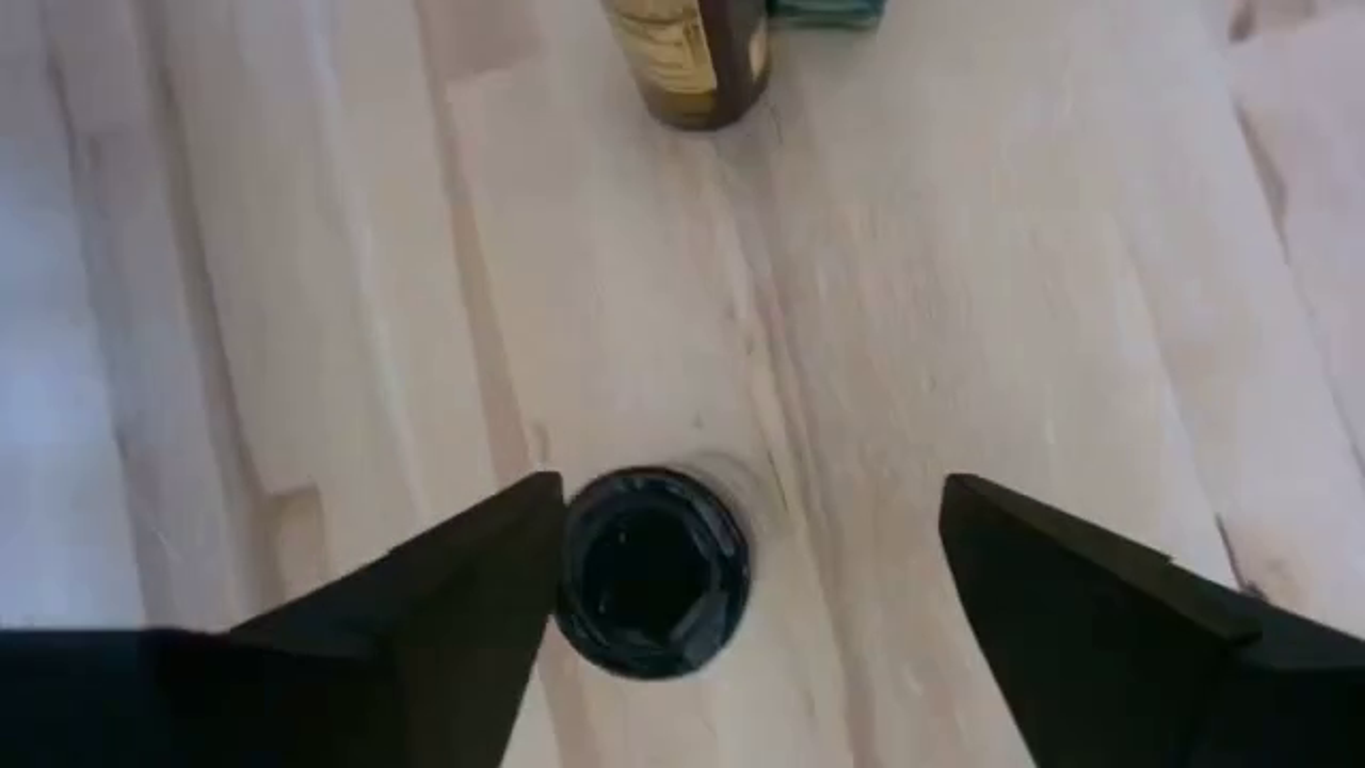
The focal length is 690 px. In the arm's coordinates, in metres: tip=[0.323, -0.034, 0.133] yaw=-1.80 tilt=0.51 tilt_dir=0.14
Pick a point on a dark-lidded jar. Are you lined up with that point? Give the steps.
Dark-lidded jar: at (649, 574)
Spot straight below the gripper: (799, 492)
Gap right in the picture ≈ -0.025 m
Gap up in the picture ≈ -0.015 m
Picture right, in the arm's axes = (cos(yaw), sin(yaw)) = (cos(-1.80), sin(-1.80)) = (-0.227, -0.974)
Picture up, in the arm's axes = (-sin(yaw), cos(yaw)) = (0.974, -0.227)
Move = gap right · picture right + gap up · picture up = -0.025 · (-0.227, -0.974) + (-0.015) · (0.974, -0.227) = (-0.009, 0.028) m
Target = tip + move = (0.323, -0.034) + (-0.009, 0.028) = (0.314, -0.006) m
Length of the move = √((-0.009)² + 0.028²) = 0.029 m
Lined up (within 0.02 m)? 0.029 ≥ 0.02, so no
